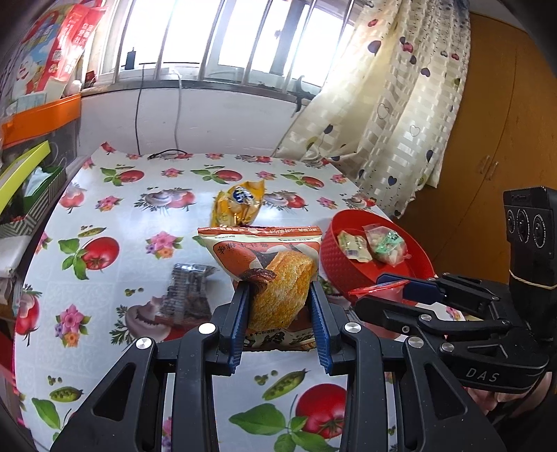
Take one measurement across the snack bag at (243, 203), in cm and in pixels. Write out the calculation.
True size ≈ 7.8 cm
Edge pixels: (214, 204), (261, 203)
Size in pixels = √((261 - 214)² + (204 - 203)²) = 47 px
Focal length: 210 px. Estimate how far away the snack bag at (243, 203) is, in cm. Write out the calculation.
Distance from the camera = focal length × true size / size in pixels = 210 × 7.8 / 47 = 34.9 cm
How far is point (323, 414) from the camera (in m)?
0.16
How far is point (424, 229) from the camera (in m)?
0.93
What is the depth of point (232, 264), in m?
0.11
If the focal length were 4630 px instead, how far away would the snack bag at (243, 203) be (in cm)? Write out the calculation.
Distance from the camera = focal length × true size / size in pixels = 4630 × 7.8 / 47 = 768.4 cm
